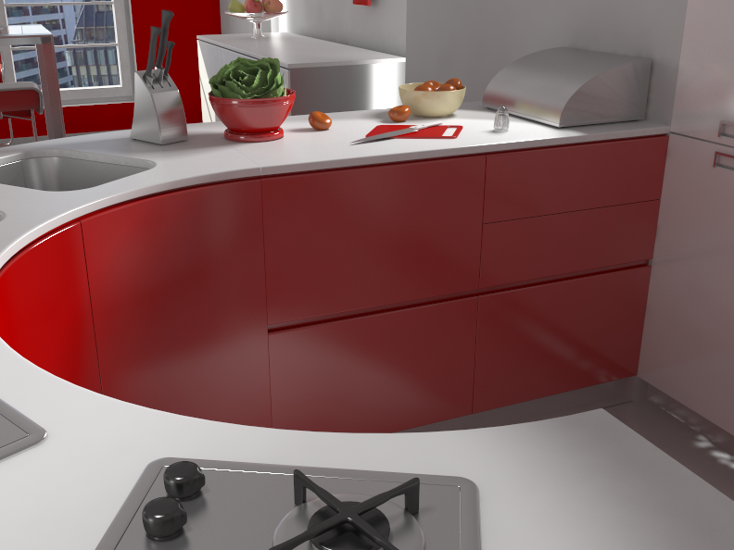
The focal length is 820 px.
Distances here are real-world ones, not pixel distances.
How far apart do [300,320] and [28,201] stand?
0.73 meters

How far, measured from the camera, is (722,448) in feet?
7.85

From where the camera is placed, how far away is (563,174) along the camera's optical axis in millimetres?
2229

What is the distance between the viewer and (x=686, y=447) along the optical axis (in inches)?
94.3

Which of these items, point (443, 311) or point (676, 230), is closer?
point (443, 311)

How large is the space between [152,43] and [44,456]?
1.47 m

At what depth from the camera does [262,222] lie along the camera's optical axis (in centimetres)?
191

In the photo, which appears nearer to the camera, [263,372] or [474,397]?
[263,372]

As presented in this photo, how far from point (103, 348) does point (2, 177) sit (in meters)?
0.60

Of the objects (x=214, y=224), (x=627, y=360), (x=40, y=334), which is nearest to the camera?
(x=40, y=334)

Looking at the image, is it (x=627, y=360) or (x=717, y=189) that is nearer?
(x=717, y=189)

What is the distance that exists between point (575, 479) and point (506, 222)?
4.95 ft

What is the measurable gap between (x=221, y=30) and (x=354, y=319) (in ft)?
16.4

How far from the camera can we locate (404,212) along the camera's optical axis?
6.77 ft

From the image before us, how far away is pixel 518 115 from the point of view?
245 cm

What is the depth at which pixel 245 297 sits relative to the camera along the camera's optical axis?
1.96 m

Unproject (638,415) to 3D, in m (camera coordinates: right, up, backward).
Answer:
(0.84, -0.43, -2.56)

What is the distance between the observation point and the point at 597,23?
2543mm

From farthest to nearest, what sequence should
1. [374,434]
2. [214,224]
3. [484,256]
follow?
[484,256] → [214,224] → [374,434]

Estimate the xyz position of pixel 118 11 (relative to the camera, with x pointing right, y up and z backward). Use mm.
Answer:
(-1912, 2025, -6264)

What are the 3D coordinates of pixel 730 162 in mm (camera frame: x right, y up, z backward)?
(949, 294, -2172)

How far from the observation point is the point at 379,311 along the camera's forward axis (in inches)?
84.6

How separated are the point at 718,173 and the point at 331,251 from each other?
1056mm
